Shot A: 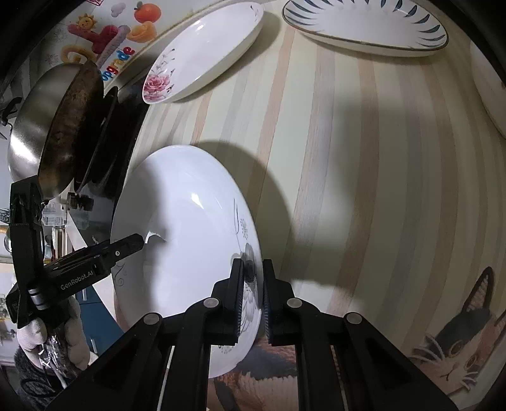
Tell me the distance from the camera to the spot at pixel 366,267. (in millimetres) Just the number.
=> 103
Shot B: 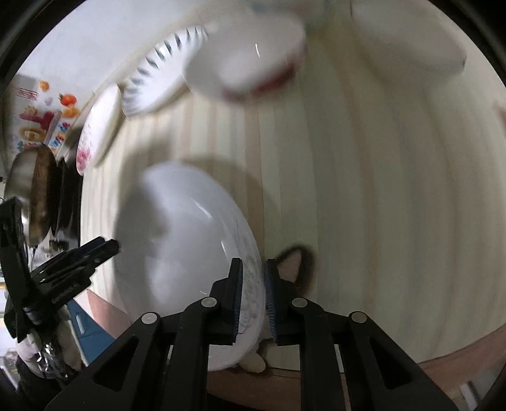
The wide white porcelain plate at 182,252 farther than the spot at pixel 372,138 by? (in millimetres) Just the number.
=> 44
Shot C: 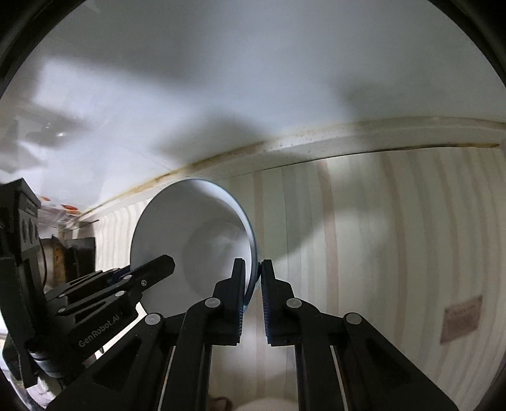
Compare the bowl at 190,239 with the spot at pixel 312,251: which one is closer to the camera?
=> bowl at 190,239
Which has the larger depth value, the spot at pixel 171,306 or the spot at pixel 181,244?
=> spot at pixel 181,244
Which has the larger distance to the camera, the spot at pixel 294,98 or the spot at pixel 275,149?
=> spot at pixel 275,149
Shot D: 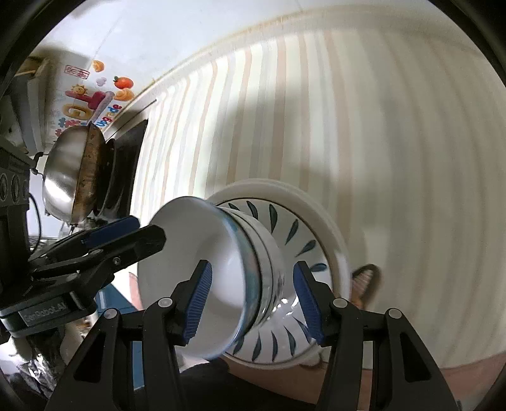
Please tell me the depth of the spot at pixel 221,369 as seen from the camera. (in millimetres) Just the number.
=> 246
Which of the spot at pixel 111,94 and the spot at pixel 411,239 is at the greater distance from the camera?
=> spot at pixel 111,94
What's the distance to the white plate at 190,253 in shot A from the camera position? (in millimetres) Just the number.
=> 170
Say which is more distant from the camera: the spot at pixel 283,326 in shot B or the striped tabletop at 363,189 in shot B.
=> striped tabletop at 363,189 in shot B
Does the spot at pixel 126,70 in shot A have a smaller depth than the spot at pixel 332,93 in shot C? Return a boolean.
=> false
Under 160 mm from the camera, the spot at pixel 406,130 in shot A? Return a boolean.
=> true
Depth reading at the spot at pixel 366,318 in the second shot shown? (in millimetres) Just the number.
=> 60
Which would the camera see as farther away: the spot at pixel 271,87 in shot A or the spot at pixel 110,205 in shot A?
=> spot at pixel 110,205 in shot A
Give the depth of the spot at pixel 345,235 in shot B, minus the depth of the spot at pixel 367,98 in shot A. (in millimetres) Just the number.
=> 36
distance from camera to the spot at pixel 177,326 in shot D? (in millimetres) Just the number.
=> 64
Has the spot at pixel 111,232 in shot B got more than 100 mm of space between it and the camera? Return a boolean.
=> true
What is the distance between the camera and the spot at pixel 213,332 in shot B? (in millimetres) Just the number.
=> 63
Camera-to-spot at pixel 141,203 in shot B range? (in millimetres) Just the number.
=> 183
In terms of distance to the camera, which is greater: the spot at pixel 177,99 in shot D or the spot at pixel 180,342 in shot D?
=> spot at pixel 177,99 in shot D
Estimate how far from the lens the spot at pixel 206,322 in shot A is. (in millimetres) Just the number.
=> 66
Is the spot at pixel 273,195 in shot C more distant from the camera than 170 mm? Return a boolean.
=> true
